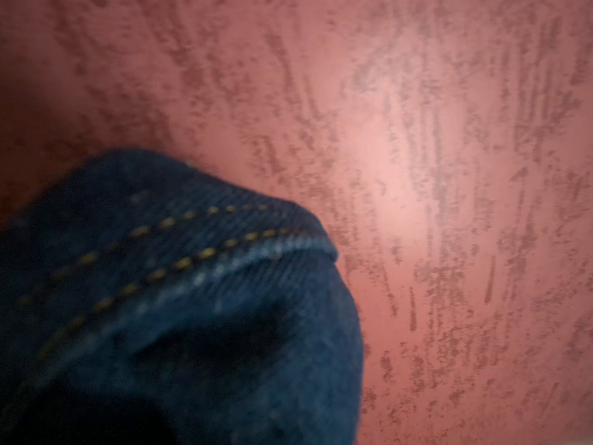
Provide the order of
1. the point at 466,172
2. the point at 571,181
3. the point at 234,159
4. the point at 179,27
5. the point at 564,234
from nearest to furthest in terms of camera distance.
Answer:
the point at 179,27 < the point at 234,159 < the point at 466,172 < the point at 571,181 < the point at 564,234

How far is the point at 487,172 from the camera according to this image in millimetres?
216

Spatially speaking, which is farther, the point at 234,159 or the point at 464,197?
the point at 464,197

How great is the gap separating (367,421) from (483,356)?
0.18m

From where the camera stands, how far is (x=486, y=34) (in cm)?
16.9

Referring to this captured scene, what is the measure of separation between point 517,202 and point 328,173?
18.5cm

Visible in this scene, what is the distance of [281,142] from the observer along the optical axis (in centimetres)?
17.0

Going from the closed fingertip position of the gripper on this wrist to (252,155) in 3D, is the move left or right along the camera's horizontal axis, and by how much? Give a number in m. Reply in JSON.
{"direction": "left", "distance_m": 0.025}

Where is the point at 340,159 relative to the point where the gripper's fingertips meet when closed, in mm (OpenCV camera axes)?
(36, -93, 90)

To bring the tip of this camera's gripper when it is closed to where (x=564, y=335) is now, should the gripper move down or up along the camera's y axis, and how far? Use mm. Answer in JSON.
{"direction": "down", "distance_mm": 93}

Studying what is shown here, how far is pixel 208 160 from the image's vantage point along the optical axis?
165mm

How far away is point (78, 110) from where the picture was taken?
5.46 inches

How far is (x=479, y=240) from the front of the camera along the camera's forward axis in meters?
0.25

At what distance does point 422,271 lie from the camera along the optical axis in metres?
0.25

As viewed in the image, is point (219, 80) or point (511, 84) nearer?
point (219, 80)

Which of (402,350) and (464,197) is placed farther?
(402,350)

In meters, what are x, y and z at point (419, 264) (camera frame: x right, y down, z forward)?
(0.117, 0.037, 0.245)

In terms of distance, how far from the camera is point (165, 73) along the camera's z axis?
0.14 m

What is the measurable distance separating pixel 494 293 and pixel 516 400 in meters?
0.27

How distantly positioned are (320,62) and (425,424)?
16.7cm

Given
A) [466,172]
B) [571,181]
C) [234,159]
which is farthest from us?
[571,181]

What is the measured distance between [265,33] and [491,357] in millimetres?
435

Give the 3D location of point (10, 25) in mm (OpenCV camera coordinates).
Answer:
(-144, -92, 118)

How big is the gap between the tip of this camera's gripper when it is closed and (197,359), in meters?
0.03

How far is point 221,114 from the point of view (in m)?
0.15

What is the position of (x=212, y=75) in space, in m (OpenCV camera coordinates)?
(-0.050, -0.081, 0.145)

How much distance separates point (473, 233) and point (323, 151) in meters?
0.17
